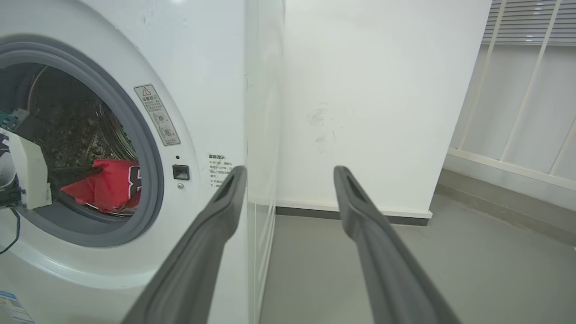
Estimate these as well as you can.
[request] What depth would a depth sensor at the camera report for the surface at (397, 242), in centimetres? A rough figure will do. Say it as you would aloud.
[reply] Seven centimetres
[request] Straight-line distance, the surface at (293, 190) to the surface at (437, 229), in centimetres? A rough figure will do. Say it as you would aloud.
[reply] Sixty-seven centimetres
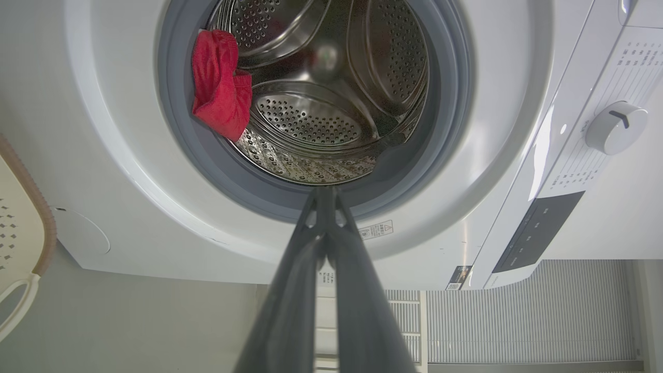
[request] What depth would a depth sensor at the camera report for the surface at (466, 284), in centimetres? A rough figure will do. Say it as you would aloud.
[reply] Forty centimetres
[request] Straight-line distance, the surface at (500, 23) to the surface at (94, 63), in centimetres? A rough figure will do. Say it as you would aloud.
[reply] Forty-two centimetres
